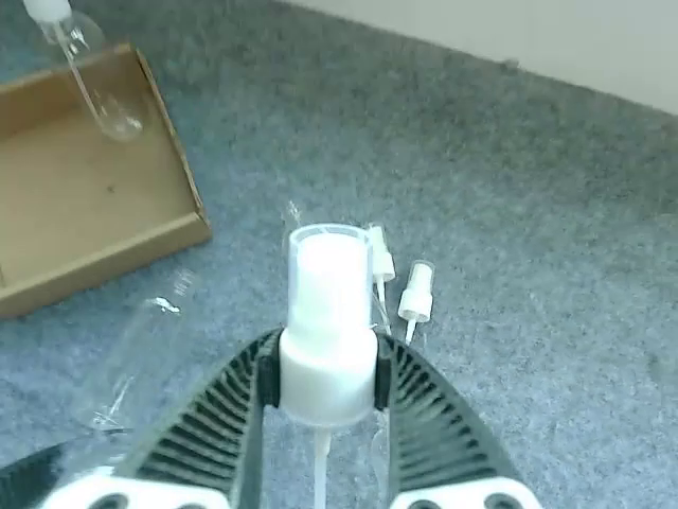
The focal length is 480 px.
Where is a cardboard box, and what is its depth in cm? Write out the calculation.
Pixel: (160, 239)
Edges: (36, 74), (107, 279)
Size in the image = √((107 − 36)² + (279 − 74)²) = 217 px
Physical size ≈ 15.5 cm
Distance = focal length × physical size / size in the image = 480 × 15.5 / 217 = 34.3 cm
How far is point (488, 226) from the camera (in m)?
0.365
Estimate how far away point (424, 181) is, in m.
0.374
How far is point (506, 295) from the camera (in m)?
0.350
